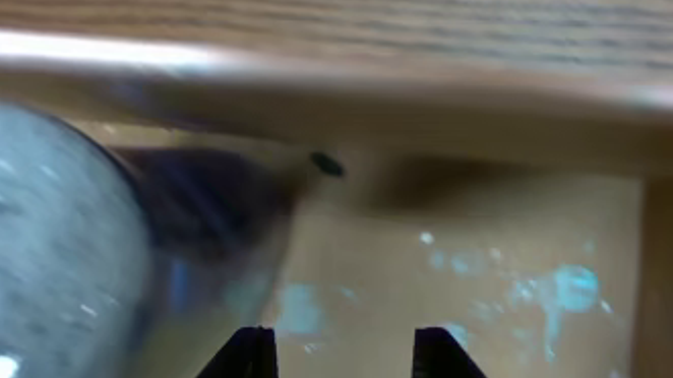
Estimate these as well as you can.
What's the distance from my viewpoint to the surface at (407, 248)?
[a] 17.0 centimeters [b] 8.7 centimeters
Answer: a
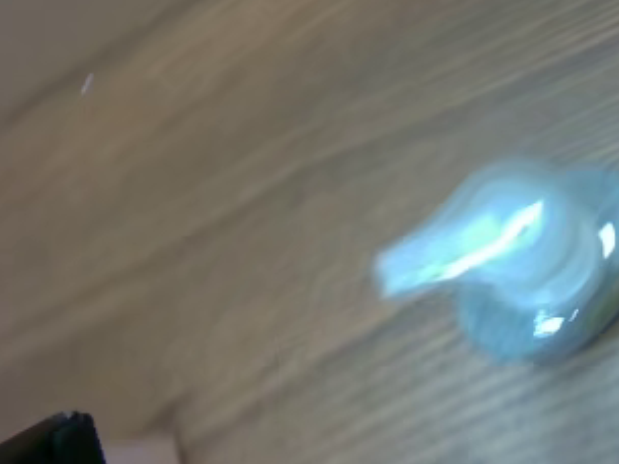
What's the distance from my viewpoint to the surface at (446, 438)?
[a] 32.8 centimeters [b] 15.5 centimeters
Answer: a
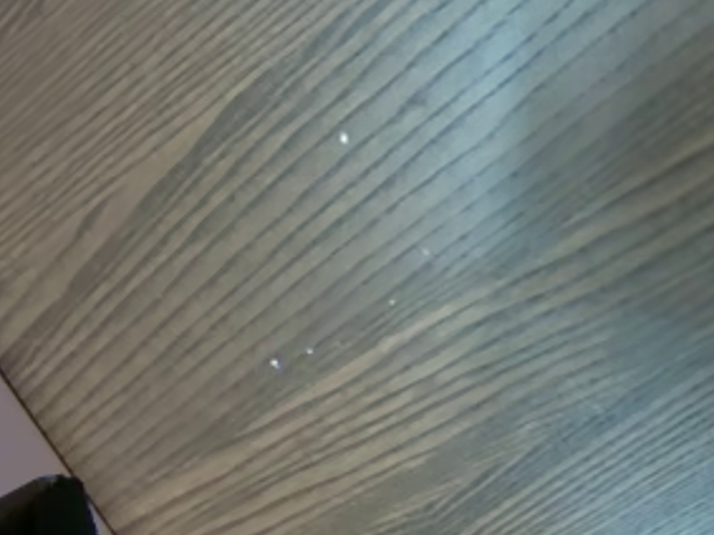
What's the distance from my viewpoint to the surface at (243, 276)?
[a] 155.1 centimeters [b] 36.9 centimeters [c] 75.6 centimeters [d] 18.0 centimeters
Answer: b
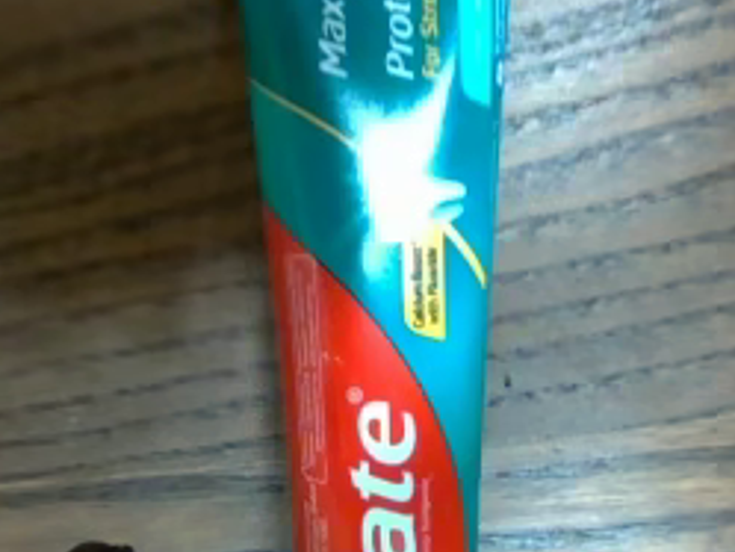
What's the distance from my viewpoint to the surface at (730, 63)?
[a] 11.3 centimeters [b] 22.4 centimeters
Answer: a
